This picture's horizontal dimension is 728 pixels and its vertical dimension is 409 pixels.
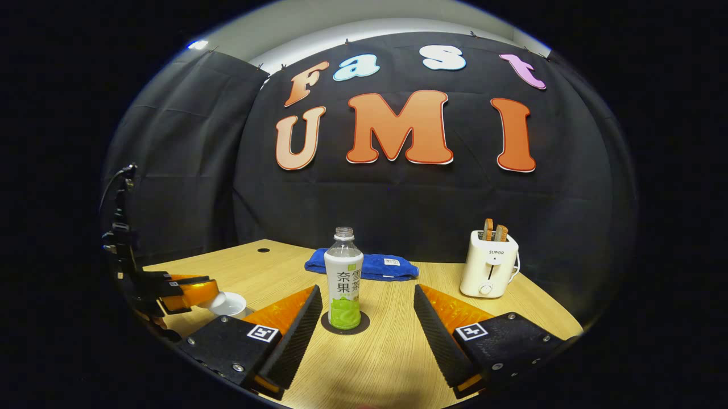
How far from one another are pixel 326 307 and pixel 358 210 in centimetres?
35.0

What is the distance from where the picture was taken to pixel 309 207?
2.095 feet

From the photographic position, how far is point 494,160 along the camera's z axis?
1.305 ft

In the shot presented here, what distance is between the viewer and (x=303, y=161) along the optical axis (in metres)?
0.63

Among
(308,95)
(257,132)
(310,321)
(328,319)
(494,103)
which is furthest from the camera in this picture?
(257,132)

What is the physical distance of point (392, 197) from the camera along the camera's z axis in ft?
1.72

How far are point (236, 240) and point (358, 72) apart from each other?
111.4 cm

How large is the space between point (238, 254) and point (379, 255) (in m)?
0.51

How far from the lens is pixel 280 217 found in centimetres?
69.2

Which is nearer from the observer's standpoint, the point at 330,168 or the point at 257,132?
the point at 330,168

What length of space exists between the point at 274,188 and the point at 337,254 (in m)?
0.61

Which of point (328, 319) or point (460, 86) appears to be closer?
point (328, 319)

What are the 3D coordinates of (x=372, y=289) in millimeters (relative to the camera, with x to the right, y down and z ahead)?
(18, 215, 390)

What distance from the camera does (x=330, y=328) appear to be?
23.3 centimetres

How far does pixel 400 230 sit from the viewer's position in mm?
537

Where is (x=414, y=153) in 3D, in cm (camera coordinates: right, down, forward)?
(13.9, -17.9, 47.7)

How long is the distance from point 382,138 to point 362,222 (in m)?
0.30

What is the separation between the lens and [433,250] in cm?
51.6

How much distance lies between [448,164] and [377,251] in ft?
1.23

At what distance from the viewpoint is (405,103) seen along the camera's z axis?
473 mm

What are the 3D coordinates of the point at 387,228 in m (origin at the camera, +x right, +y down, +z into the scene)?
(0.069, 0.067, 0.549)

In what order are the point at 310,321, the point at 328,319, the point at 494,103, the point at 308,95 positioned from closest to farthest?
1. the point at 310,321
2. the point at 328,319
3. the point at 494,103
4. the point at 308,95

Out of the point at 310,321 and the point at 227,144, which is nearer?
the point at 310,321
